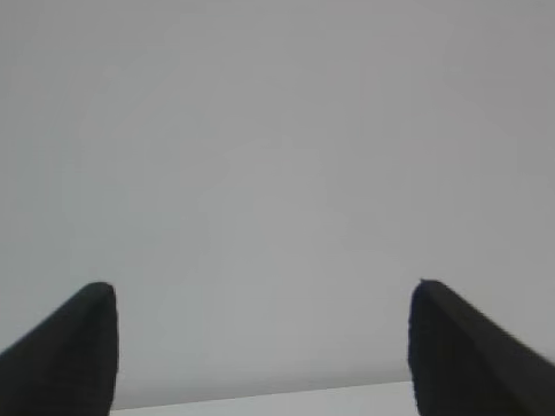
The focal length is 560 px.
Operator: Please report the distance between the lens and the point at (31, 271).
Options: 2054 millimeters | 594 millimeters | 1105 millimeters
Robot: 594 millimeters
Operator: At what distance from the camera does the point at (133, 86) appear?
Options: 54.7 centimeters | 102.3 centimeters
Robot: 54.7 centimeters
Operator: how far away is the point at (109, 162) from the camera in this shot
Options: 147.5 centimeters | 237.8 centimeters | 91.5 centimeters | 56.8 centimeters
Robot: 56.8 centimeters
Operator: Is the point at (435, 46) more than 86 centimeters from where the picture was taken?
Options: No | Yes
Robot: No
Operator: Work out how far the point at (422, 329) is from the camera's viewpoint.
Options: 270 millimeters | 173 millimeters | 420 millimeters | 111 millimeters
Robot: 111 millimeters
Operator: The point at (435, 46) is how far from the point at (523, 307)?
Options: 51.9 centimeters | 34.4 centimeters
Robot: 34.4 centimeters
